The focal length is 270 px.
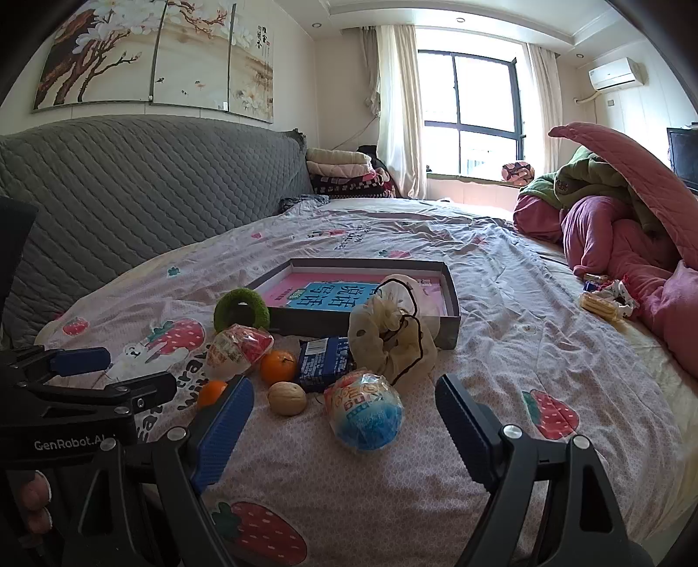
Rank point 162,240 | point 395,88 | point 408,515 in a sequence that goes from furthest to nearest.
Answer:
point 395,88
point 162,240
point 408,515

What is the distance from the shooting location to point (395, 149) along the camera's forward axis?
7.995ft

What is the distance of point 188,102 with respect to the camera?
903 millimetres

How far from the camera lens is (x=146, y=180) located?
64.6 cm

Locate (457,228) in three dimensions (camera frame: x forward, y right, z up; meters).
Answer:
(0.838, 0.382, 0.265)

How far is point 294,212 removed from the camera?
1.122m

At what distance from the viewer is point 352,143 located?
8.458 feet

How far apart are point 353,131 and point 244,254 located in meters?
2.614

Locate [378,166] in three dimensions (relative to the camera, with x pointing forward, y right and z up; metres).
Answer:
(2.203, 0.291, 1.263)

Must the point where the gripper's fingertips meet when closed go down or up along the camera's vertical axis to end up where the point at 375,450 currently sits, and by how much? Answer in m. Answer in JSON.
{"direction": "down", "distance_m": 0.069}

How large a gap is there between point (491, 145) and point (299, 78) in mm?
2577

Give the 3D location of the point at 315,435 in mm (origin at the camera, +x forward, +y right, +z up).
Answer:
(190, -24, -101)

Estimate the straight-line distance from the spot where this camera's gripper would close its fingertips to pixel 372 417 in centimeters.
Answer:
5.0

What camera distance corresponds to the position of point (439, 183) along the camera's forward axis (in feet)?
8.726

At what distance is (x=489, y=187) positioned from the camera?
2.496m

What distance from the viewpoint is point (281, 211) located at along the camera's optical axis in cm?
149.2

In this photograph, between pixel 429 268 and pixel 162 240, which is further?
pixel 162 240

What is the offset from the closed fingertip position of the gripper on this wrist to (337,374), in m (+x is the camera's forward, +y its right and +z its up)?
(0.103, -0.009, -0.025)

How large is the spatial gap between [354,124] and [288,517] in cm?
318.2

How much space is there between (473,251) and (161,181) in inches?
40.61

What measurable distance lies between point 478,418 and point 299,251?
0.615 meters

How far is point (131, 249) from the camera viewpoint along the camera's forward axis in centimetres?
62.5

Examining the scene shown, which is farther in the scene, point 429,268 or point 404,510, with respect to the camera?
point 429,268

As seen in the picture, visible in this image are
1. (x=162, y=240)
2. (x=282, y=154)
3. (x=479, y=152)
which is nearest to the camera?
(x=162, y=240)

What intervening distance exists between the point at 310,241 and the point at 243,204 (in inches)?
27.26

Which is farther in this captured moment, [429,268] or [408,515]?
[429,268]

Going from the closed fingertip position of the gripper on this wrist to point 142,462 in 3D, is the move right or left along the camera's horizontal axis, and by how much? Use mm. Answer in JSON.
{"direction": "left", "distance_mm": 64}
